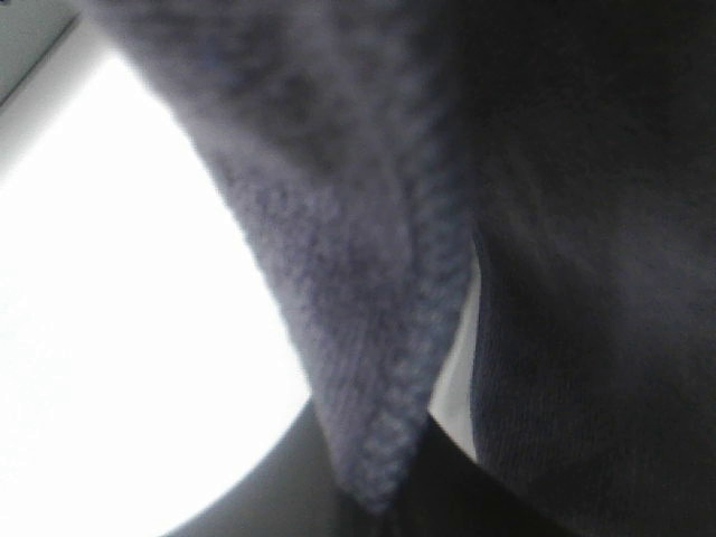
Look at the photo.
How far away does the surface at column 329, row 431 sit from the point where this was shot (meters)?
about 0.085 meters

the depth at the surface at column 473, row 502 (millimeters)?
about 67 millimeters

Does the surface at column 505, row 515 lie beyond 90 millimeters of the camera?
no

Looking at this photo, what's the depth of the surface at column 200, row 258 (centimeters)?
about 20.7 centimeters

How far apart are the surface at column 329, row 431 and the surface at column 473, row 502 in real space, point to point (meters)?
about 0.026 meters

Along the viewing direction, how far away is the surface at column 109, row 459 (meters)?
about 0.193 meters

